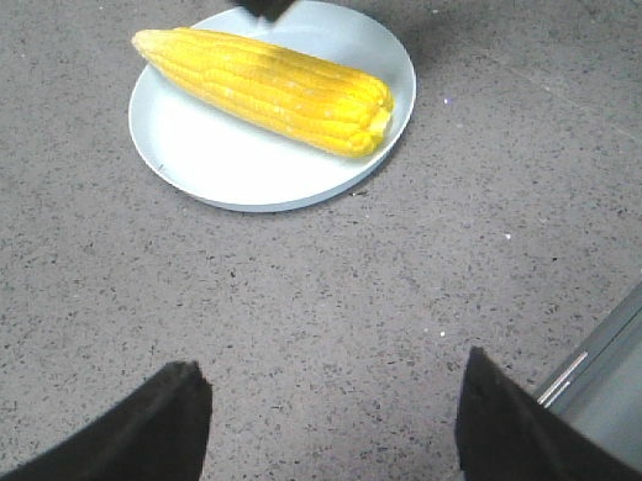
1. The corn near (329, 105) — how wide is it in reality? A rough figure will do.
5 centimetres.
